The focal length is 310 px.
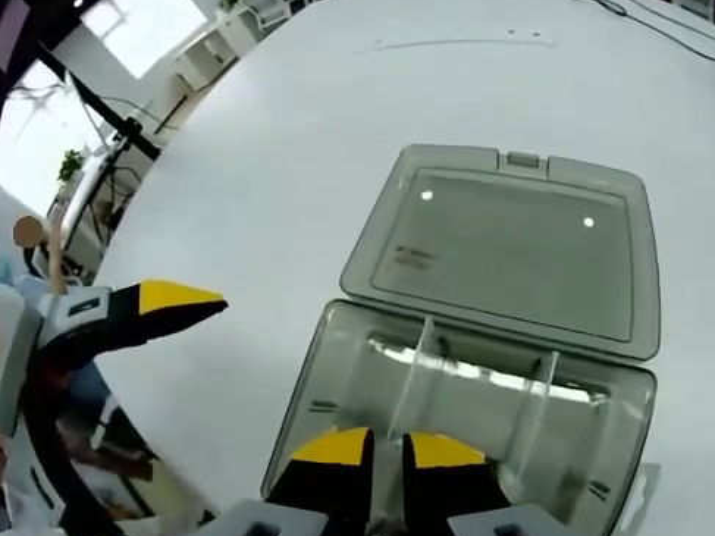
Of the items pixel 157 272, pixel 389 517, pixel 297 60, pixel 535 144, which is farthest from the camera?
pixel 297 60

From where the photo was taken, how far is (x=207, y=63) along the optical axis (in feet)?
11.19

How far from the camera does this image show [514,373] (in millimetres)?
141

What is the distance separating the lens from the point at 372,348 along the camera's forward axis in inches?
7.10

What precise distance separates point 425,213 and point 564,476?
0.17 m

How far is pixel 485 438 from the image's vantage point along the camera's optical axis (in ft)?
0.43

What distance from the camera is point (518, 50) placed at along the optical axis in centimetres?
26.4

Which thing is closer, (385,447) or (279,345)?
(385,447)

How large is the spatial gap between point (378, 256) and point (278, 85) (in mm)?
425

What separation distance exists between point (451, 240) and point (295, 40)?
2.236 ft

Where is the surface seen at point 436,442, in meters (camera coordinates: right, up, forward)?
(0.026, -0.060, 0.092)

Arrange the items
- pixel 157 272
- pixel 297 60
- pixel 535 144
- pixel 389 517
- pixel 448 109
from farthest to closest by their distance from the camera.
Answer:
1. pixel 297 60
2. pixel 157 272
3. pixel 448 109
4. pixel 535 144
5. pixel 389 517

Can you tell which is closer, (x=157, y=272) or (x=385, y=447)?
(x=385, y=447)

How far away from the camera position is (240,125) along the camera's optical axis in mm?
420

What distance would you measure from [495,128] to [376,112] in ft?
0.41

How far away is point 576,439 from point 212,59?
16.840ft

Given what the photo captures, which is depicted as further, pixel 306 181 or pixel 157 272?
pixel 157 272

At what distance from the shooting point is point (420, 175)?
0.633ft

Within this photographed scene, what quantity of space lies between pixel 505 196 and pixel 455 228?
0.126ft

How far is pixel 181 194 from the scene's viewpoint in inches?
15.91

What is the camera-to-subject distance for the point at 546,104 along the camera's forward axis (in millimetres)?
212

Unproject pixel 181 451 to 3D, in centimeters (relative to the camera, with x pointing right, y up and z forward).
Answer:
(-16.4, -15.8, 21.1)

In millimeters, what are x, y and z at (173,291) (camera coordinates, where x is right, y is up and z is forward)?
(-94, -10, 139)
